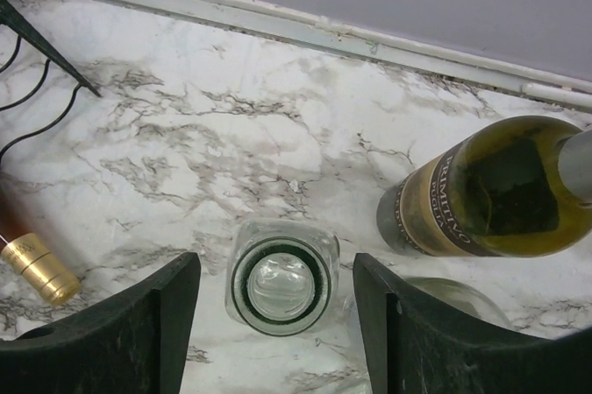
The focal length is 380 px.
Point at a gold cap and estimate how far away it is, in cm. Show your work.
Position in the image: (27, 254)
Opposite edges: (13, 240), (70, 297)
Apparent size = sqrt((70 - 13)**2 + (297 - 240)**2) = 81 px
Actual size ~ 6.6 cm
Distance = focal length * actual size / apparent size = 380 * 6.6 / 81 = 31.0 cm
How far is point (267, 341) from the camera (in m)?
0.36
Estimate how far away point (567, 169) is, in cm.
15.2
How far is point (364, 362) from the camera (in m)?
0.36
